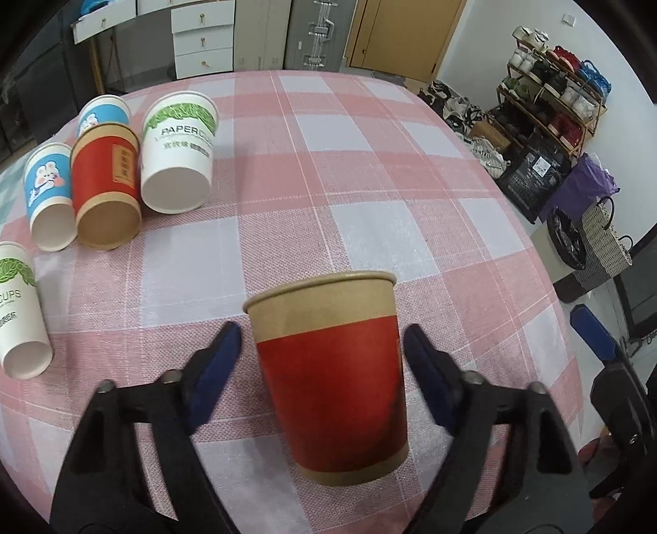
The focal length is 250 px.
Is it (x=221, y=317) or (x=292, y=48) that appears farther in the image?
(x=292, y=48)

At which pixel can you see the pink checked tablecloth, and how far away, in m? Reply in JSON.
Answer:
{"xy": [370, 197], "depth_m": 0.232}

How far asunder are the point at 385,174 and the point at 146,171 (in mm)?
226

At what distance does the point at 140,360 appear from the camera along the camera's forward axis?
12.7cm

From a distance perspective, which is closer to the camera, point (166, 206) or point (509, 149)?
point (166, 206)

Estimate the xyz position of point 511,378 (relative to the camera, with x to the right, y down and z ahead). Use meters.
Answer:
(0.170, 0.110, 0.159)

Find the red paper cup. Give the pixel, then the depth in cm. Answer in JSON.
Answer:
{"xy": [335, 376], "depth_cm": 8.6}

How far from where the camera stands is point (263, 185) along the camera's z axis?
218 millimetres

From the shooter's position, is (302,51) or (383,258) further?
(302,51)

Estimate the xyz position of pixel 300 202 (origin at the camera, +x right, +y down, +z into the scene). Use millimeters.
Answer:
(-18, -47, 214)

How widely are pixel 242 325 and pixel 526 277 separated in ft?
0.972

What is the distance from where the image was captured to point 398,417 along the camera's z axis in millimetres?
90

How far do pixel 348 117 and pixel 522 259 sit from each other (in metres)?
0.293

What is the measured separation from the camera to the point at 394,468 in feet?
0.263

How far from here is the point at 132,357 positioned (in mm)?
126

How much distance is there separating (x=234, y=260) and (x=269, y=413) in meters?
0.108

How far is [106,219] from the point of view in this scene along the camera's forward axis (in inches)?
5.37

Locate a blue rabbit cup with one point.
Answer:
(48, 193)

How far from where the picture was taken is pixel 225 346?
9.3 centimetres

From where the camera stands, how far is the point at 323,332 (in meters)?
0.090
